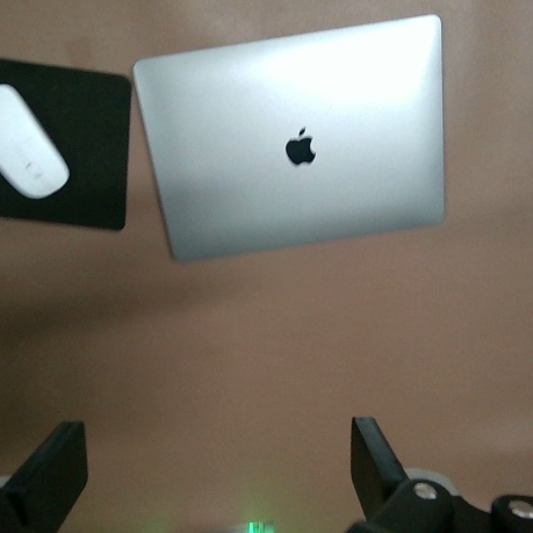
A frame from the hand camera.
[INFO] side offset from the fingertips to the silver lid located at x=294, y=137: Right: 2.2 inches
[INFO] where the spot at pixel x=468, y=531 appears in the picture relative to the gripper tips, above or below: Below
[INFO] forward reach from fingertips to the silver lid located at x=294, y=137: 12.4 inches
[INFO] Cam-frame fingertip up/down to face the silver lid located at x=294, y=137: Up
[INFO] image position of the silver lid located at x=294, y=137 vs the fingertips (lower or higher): Higher
